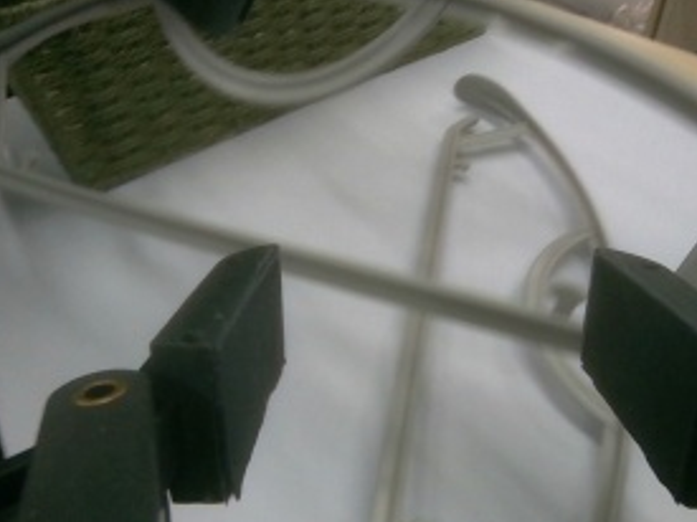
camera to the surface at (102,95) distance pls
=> 34.1cm.
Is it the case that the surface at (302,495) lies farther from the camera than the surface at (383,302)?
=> No.
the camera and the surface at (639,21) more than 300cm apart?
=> No.
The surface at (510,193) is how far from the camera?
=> 33.6cm.
